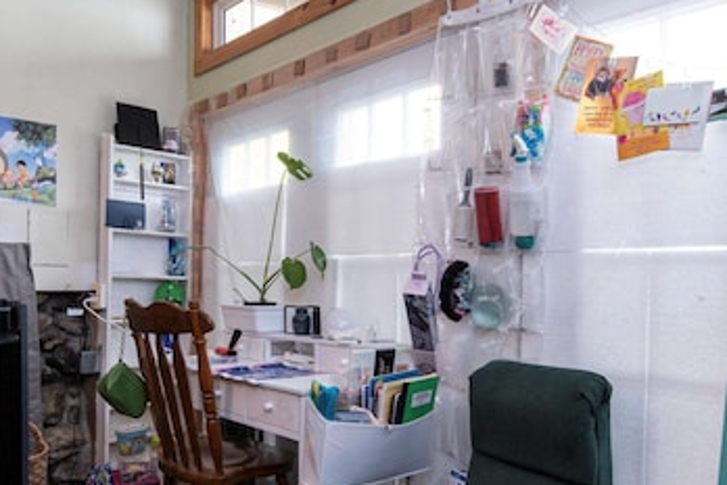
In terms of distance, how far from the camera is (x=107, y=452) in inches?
137

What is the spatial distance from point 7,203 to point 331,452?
2.24 meters

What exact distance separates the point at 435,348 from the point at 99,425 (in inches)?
79.2

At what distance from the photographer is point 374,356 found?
2.65 metres

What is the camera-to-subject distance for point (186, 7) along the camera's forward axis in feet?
13.8

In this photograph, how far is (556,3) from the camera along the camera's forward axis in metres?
2.36

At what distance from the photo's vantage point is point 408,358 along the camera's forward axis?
109 inches

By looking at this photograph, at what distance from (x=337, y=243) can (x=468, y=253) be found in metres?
0.81

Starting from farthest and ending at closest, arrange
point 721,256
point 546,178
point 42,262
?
1. point 42,262
2. point 546,178
3. point 721,256

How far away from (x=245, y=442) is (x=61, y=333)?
1205 mm

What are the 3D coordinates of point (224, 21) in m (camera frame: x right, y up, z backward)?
(-0.83, 1.30, -4.07)

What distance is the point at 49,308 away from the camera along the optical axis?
11.4 ft

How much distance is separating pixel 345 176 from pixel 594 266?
1.24 m

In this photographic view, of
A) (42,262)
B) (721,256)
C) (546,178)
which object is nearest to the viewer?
(721,256)

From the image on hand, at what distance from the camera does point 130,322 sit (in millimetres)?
2654

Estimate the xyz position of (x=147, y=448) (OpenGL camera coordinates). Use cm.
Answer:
(-118, -113, -363)

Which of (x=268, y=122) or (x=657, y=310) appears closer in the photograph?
(x=657, y=310)

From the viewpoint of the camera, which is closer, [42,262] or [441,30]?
[441,30]

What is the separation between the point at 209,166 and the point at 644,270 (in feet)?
8.42

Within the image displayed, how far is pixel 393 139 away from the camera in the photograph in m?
2.93

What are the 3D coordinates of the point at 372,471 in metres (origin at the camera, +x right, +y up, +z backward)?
(0.03, -0.77, -2.31)

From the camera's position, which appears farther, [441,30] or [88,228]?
[88,228]

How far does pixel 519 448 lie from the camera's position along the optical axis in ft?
6.57
